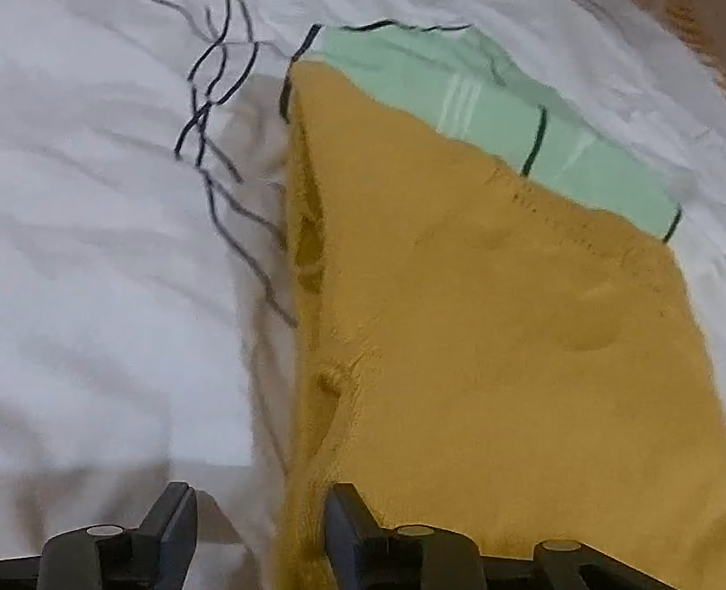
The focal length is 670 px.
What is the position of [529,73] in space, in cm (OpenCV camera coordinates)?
(10.7, -13.9, 39.8)

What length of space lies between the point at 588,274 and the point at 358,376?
0.373ft

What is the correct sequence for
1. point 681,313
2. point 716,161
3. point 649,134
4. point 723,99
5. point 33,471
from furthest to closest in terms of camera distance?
point 723,99
point 716,161
point 649,134
point 681,313
point 33,471

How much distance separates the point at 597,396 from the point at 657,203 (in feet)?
0.619

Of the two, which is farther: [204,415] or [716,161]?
[716,161]

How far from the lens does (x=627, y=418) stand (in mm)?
203

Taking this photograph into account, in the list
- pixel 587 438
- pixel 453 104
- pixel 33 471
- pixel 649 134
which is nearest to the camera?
pixel 33 471

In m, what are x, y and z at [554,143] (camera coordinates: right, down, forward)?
(0.099, -0.077, 0.327)

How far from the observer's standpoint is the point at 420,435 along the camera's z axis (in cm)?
16.3

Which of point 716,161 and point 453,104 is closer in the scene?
point 453,104

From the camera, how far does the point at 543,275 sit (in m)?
0.222

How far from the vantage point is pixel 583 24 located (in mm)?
498

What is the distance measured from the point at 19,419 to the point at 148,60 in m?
0.149

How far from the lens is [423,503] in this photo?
0.154 meters

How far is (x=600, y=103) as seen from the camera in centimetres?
42.3

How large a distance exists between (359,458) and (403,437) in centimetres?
1.4

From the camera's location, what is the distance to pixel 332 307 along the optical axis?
6.76 inches

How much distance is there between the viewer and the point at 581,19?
1.643 ft

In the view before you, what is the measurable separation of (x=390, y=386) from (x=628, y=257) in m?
0.144

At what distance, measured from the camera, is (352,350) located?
0.544 ft

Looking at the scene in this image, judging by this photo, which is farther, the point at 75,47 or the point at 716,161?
the point at 716,161

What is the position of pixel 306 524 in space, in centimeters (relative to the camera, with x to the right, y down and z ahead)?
(-1.2, 5.1, 14.1)

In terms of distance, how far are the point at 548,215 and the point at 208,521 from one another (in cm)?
16.8
